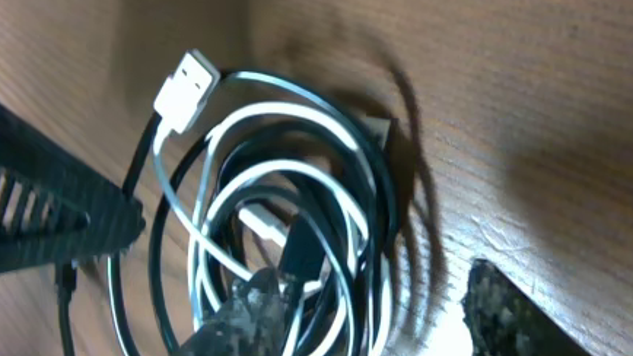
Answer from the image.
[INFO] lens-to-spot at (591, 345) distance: 12.9 cm
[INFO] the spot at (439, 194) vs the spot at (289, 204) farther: the spot at (289, 204)
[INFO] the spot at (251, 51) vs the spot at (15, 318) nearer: the spot at (251, 51)
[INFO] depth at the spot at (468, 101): 14.9 cm
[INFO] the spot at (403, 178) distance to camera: 16.2 cm
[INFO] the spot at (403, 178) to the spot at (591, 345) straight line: 7.4 cm
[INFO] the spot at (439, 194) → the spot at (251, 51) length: 10.3 cm
